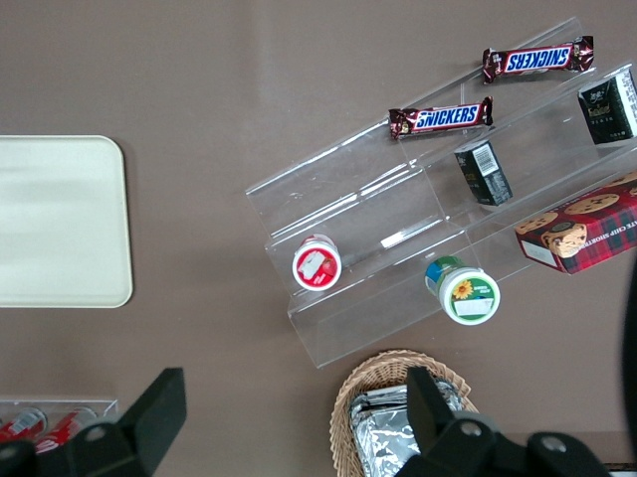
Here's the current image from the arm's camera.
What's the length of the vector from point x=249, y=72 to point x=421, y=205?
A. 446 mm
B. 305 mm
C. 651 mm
B
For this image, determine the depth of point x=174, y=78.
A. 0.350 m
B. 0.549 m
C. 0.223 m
B
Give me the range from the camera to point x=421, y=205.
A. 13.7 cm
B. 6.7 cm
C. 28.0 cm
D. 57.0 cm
D
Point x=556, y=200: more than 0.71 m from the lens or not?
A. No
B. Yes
A
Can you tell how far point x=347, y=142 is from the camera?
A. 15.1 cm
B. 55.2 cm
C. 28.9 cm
B
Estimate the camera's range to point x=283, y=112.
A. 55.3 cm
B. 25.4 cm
A
